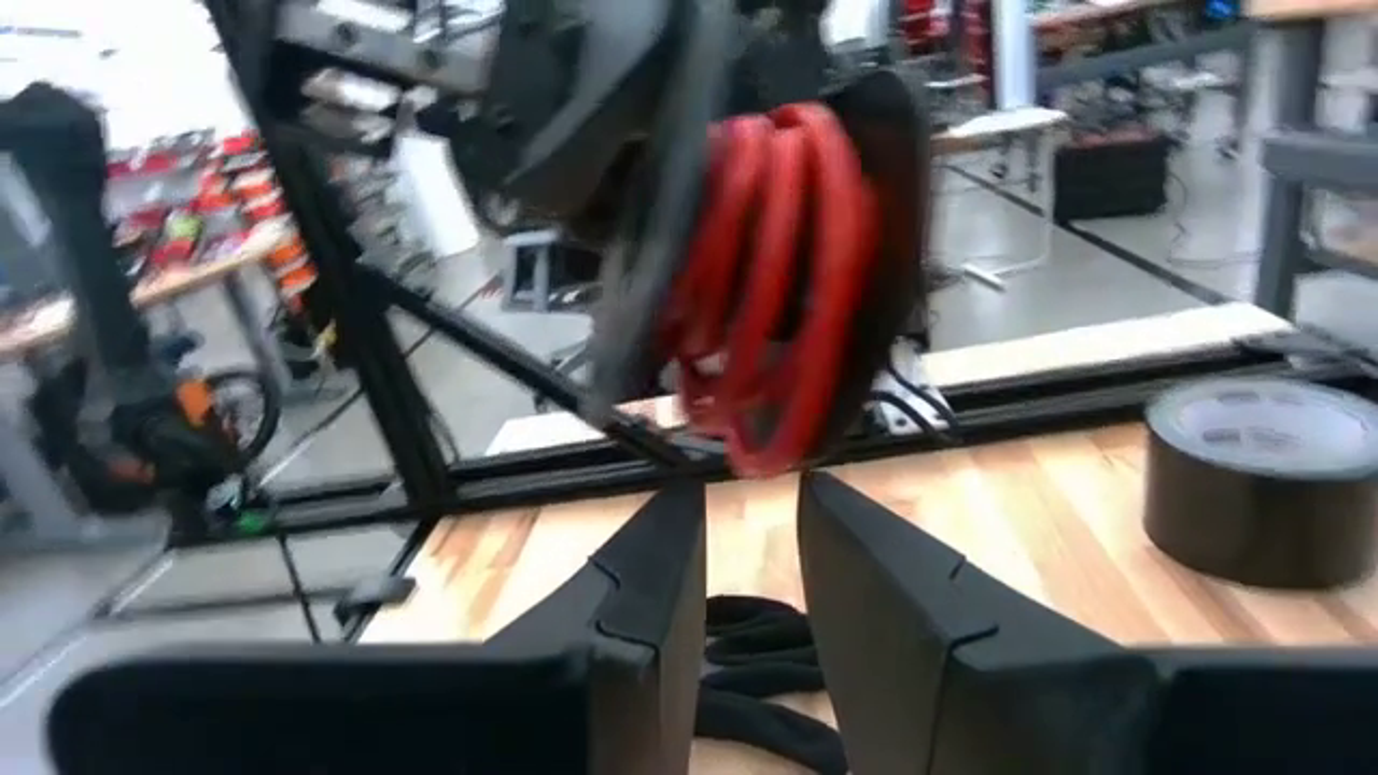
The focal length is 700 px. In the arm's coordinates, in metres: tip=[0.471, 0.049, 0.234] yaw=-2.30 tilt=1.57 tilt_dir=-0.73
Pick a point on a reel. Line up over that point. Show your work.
Reel: pixel (595, 74)
Where the gripper would land: (753, 499)
Offset right in the picture ~ -0.015 m
Offset up in the picture ~ 0.058 m
Picture right, in the arm's axes = (cos(yaw), sin(yaw)) = (cos(-2.30), sin(-2.30)) = (-0.666, -0.746)
Picture up, in the arm's axes = (-sin(yaw), cos(yaw)) = (0.746, -0.666)
Move = offset right * picture right + offset up * picture up = -0.015 * (-0.666, -0.746) + 0.058 * (0.746, -0.666) = (0.053, -0.027) m
New position = tip + move = (0.471, 0.049) + (0.053, -0.027) = (0.524, 0.022) m
Length of the move = sqrt(0.053**2 + (-0.027)**2) = 0.059 m
Lined up to begin with (within 0.02 m)? 0.059 >= 0.02, so no
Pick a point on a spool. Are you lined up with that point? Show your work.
Spool: pixel (1260, 494)
Where the gripper would land: (753, 499)
Offset right in the picture ~ 0.246 m
Offset up in the picture ~ 0.209 m
Picture right, in the arm's axes = (cos(yaw), sin(yaw)) = (cos(-2.30), sin(-2.30)) = (-0.666, -0.746)
Picture up, in the arm's axes = (-sin(yaw), cos(yaw)) = (0.746, -0.666)
Move = offset right * picture right + offset up * picture up = 0.246 * (-0.666, -0.746) + 0.209 * (0.746, -0.666) = (-0.008, -0.323) m
New position = tip + move = (0.471, 0.049) + (-0.008, -0.323) = (0.463, -0.274) m
Length of the move = sqrt((-0.008)**2 + (-0.323)**2) = 0.323 m
Lined up (within 0.02 m)? 0.323 >= 0.02, so no
